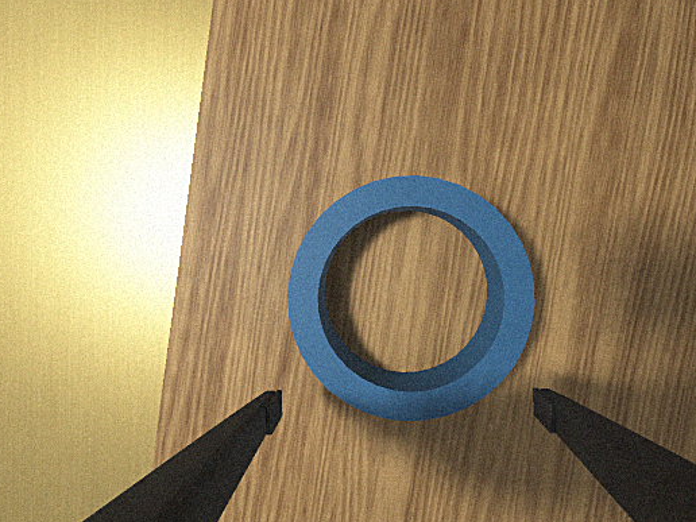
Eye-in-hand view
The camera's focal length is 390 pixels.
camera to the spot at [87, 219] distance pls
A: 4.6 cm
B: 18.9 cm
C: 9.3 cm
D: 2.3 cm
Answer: B: 18.9 cm
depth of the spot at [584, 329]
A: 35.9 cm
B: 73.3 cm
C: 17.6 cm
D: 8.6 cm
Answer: C: 17.6 cm
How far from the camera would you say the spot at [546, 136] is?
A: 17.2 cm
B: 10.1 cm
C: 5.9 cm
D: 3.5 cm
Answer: A: 17.2 cm
